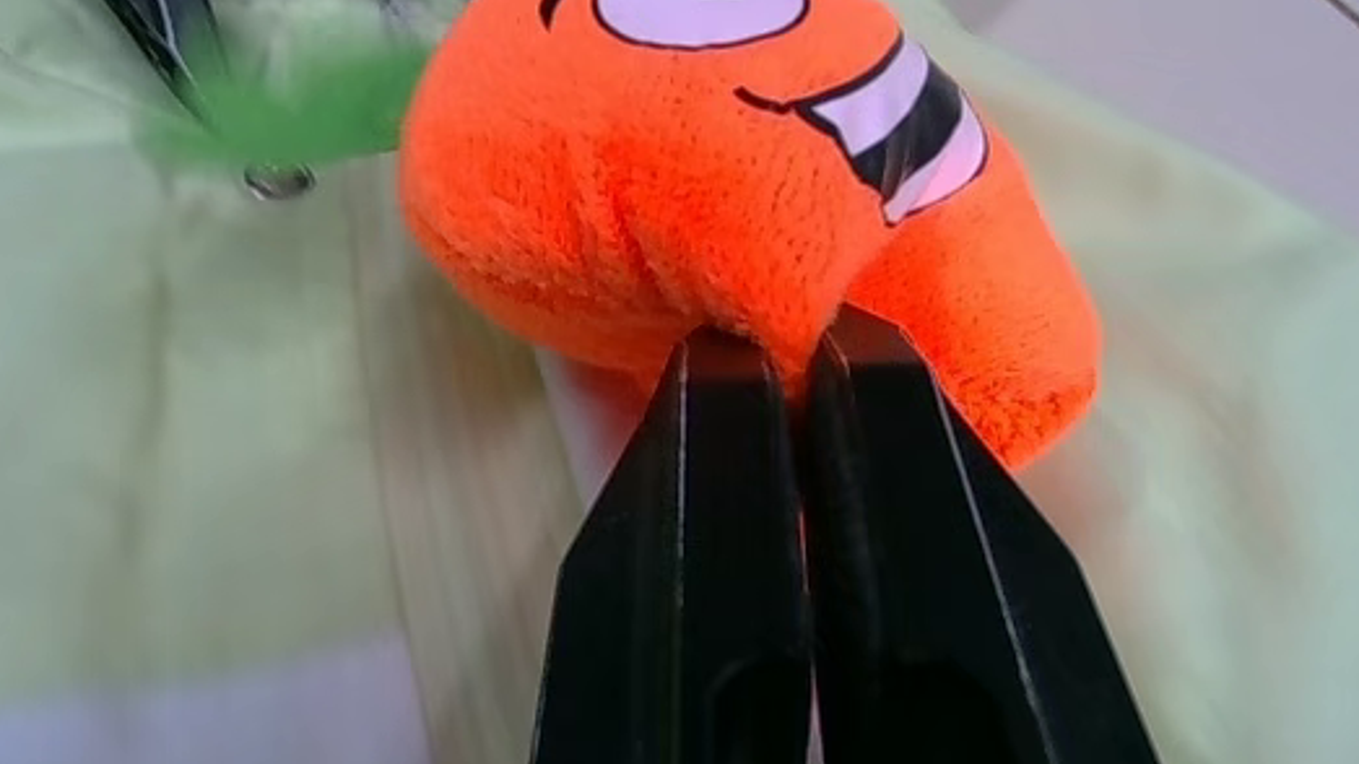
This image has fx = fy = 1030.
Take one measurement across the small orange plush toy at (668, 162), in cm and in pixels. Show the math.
Physical span ≈ 7.1 cm
Edges: (412, 108), (1055, 245)
Span in pixels = √((1055 - 412)² + (245 - 108)²) = 657 px
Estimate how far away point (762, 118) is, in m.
0.092
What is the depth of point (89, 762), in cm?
10.0
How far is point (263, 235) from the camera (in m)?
0.153
